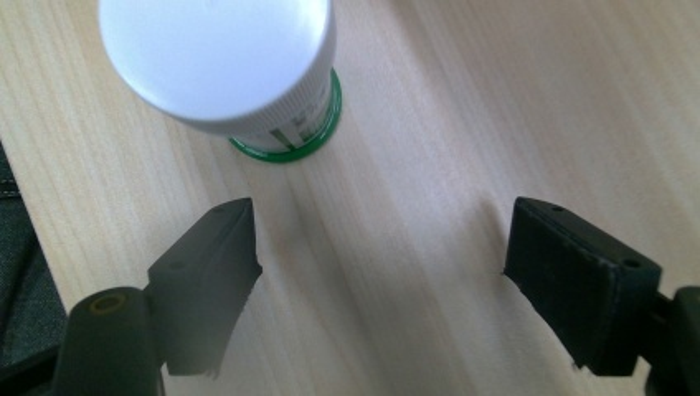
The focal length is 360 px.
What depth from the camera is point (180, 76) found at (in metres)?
0.06

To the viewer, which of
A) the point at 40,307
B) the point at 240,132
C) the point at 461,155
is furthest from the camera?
the point at 40,307

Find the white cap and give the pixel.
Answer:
[215,56]

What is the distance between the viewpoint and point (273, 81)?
0.06 metres

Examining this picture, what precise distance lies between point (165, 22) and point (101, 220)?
82mm

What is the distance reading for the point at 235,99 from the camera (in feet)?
0.20

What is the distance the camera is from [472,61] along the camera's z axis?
0.375ft

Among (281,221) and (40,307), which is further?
(40,307)

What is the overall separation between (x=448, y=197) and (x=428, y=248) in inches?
0.68

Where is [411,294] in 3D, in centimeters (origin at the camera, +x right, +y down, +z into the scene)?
(2.0, 3.0, 11.2)

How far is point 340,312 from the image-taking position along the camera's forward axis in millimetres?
113

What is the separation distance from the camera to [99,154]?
0.12 meters

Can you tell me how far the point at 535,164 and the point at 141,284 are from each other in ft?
0.43

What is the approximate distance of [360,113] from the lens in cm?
11.5

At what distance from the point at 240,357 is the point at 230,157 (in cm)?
6.4

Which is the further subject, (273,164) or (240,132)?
(273,164)

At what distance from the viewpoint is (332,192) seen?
0.376ft

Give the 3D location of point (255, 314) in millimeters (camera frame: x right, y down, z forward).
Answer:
(-30, 37, 114)
